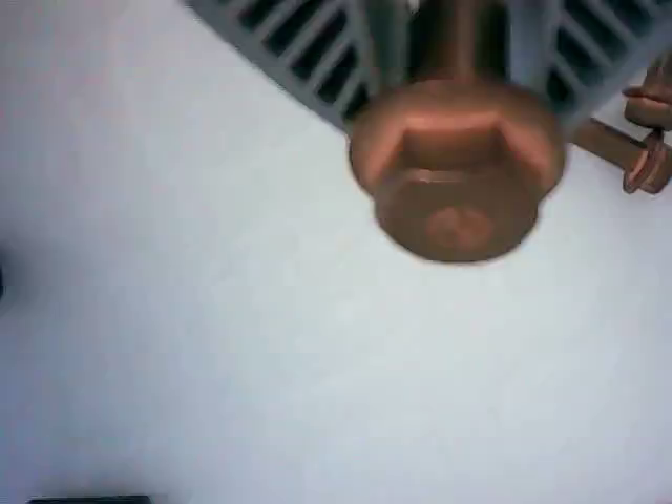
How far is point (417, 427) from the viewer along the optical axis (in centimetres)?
28.9

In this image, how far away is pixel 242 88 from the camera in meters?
0.326

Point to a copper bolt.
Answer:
(455,173)

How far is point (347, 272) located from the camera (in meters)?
0.306

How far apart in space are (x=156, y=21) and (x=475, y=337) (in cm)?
30.1

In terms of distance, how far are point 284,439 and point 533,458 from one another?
0.148 m

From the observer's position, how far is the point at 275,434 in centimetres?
29.3

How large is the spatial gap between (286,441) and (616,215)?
248 mm

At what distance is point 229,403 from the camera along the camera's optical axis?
29.7cm

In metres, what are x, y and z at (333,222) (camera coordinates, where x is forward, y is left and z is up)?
(0.311, -0.006, 0.016)

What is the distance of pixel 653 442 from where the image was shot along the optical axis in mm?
277

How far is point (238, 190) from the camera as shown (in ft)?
1.045

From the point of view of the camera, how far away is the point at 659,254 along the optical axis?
293 millimetres

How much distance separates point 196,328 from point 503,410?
0.195 m

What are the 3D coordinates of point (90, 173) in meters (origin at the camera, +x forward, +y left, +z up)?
(0.326, 0.159, 0.049)
